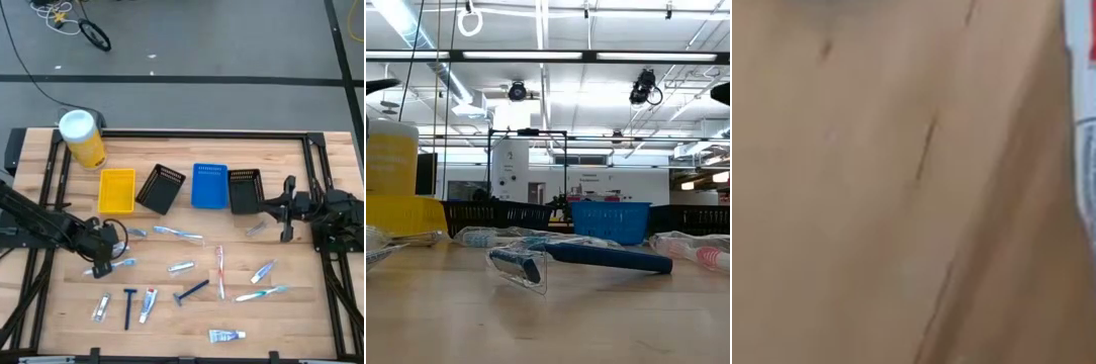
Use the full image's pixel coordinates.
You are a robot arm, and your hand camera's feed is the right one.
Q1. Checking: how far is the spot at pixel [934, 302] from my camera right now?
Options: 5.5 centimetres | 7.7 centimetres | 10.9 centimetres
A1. 10.9 centimetres

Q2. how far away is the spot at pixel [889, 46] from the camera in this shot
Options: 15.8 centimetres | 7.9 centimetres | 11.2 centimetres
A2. 11.2 centimetres

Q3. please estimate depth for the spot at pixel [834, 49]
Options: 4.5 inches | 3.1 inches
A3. 4.5 inches

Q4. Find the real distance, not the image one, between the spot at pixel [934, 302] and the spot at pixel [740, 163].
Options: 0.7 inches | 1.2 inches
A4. 1.2 inches

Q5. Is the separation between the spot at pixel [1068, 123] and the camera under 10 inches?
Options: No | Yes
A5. Yes

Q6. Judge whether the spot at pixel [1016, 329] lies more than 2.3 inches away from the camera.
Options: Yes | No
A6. Yes

